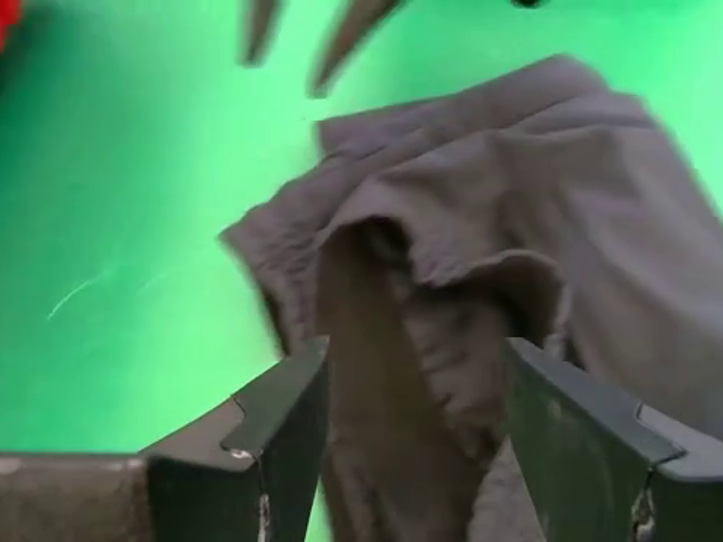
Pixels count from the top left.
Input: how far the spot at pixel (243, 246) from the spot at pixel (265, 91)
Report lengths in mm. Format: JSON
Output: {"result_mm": 151}
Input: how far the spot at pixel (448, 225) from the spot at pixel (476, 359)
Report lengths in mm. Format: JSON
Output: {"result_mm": 64}
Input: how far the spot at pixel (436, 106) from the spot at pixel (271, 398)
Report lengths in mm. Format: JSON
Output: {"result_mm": 221}
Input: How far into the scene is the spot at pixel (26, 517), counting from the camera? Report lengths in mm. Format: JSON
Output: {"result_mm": 36}
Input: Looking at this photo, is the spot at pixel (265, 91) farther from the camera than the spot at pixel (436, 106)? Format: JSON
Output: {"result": true}
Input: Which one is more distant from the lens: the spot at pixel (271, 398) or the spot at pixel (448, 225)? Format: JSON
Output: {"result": "spot at pixel (448, 225)"}
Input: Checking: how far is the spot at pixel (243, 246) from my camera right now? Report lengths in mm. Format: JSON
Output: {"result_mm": 238}
